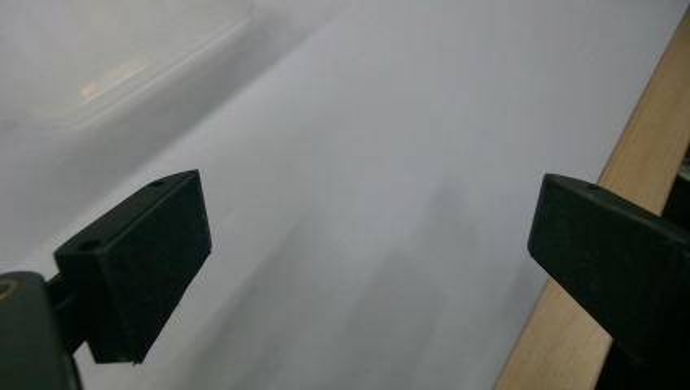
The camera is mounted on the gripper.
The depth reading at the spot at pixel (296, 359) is 11.1 cm.
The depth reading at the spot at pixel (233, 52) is 18.0 cm.
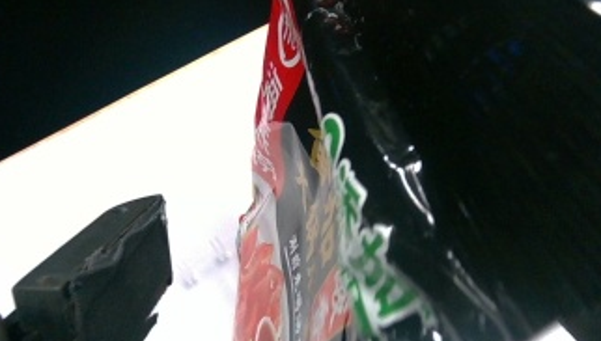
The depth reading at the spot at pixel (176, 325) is 24.7 cm.
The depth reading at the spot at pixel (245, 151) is 34.9 cm.
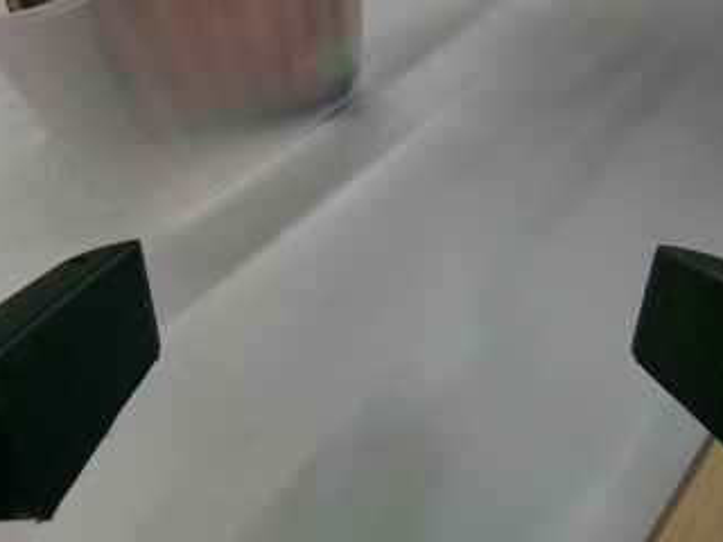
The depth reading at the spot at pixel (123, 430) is 15.4 cm.
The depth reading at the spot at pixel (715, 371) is 7.6 cm.
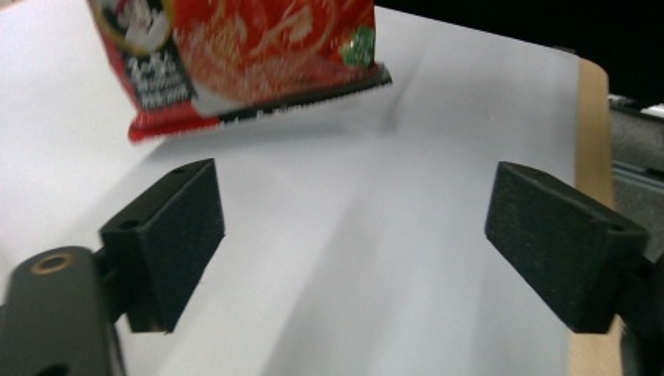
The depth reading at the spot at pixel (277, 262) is 17.0 cm.
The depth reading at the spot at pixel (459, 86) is 26.9 cm.
